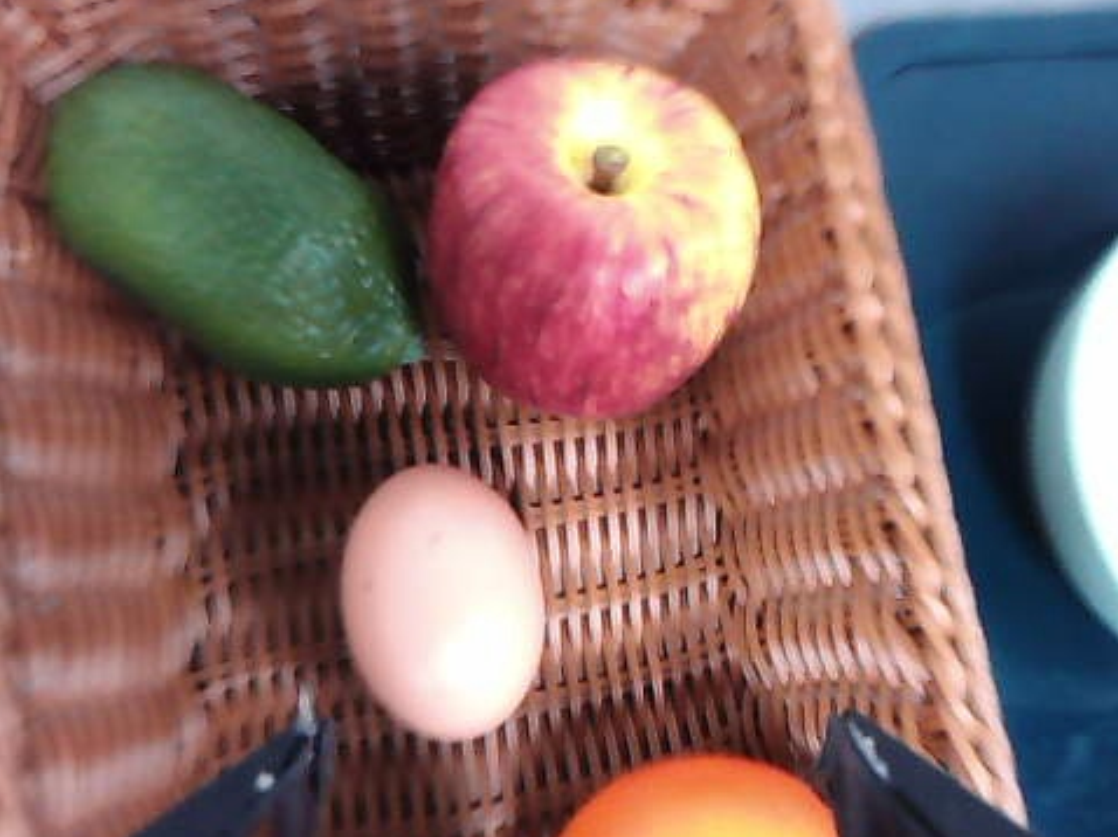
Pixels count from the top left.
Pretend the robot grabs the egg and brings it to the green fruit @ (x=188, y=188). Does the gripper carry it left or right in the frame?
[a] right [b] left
b
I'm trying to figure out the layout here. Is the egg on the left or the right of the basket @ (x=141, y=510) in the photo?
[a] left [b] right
b
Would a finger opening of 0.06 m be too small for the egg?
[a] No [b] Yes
a
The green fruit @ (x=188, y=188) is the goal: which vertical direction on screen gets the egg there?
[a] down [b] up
b
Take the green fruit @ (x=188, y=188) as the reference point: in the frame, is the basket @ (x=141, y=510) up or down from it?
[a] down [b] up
a
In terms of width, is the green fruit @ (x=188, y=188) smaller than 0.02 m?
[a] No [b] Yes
a
